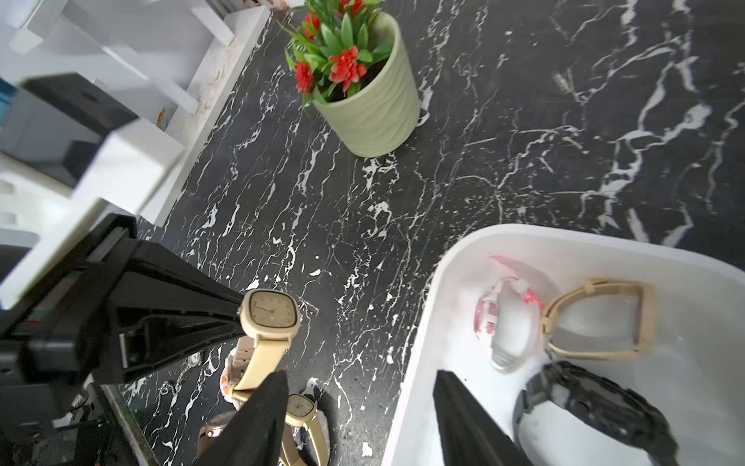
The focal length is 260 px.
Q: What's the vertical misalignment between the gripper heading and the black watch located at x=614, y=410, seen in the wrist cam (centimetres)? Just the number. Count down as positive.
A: 5.4
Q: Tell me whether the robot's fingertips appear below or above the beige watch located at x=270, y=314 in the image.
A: Below
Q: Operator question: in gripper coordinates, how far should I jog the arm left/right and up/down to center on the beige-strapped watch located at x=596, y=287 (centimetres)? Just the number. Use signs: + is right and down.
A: 15.7, 2.3
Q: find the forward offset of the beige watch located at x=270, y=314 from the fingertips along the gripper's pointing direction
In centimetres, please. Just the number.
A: 5.8
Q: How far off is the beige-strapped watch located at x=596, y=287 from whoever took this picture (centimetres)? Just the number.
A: 18.1
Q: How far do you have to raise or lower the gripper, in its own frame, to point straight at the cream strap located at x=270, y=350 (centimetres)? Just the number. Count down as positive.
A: 3.6
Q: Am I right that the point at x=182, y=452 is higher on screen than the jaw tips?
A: No
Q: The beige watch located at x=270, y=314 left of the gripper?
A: Yes
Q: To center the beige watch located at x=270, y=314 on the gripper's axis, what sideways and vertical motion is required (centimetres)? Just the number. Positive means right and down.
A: -6.1, 2.2
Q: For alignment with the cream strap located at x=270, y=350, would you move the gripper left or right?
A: left
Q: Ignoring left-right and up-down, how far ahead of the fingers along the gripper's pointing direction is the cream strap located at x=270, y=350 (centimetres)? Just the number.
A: 4.6
